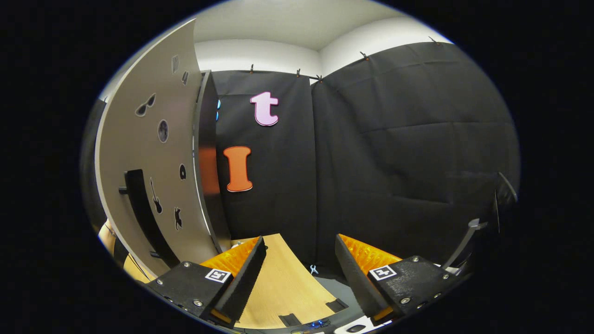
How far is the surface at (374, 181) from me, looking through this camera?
12 in

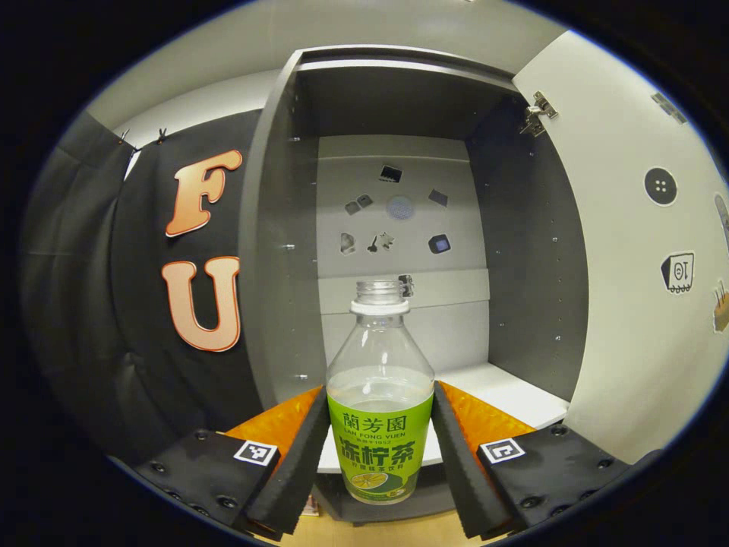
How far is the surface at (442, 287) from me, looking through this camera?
19 in

